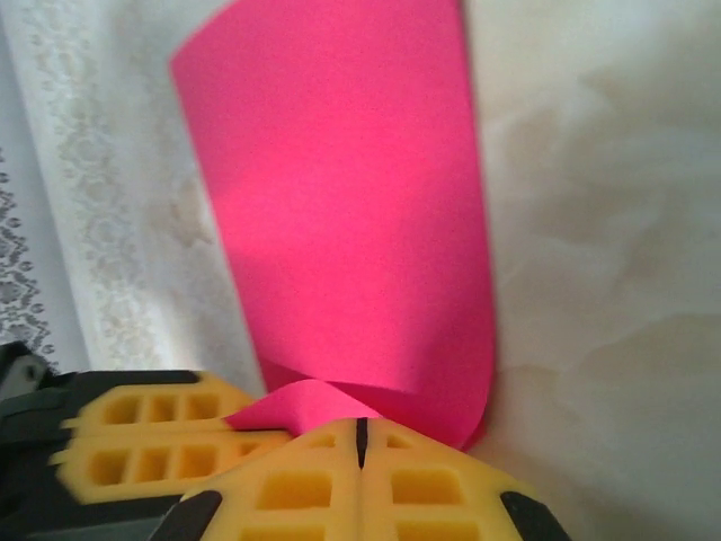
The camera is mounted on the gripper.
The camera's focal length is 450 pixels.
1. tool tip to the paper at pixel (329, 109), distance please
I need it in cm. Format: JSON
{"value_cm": 7.1}
